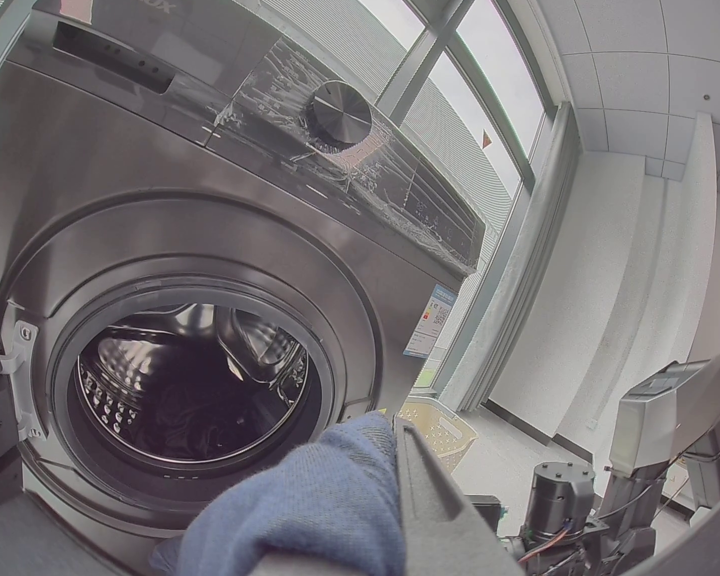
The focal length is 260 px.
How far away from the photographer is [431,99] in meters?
1.126

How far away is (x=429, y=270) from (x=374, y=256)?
9.2cm

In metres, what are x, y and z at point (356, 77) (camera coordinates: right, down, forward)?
(-0.032, -0.931, 0.960)

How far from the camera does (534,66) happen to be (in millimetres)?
1428

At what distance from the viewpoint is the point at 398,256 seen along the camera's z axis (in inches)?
11.65

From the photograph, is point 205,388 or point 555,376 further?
point 555,376

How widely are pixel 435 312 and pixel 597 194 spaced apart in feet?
9.094

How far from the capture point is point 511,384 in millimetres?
2035

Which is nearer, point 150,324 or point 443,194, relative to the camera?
point 443,194

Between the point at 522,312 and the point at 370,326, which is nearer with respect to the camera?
the point at 370,326

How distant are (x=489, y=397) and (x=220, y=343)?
237.5 centimetres

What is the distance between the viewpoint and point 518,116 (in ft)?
5.160

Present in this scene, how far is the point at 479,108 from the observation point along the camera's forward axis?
1333mm

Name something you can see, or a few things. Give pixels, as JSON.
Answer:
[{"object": "blue cloth", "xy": [301, 512]}]

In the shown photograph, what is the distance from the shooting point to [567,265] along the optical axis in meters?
1.941

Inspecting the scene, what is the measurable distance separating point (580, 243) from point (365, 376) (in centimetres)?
258.1

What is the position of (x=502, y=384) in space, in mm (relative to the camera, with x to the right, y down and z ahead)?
(1278, 885, 2083)

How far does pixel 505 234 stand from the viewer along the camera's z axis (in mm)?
1879
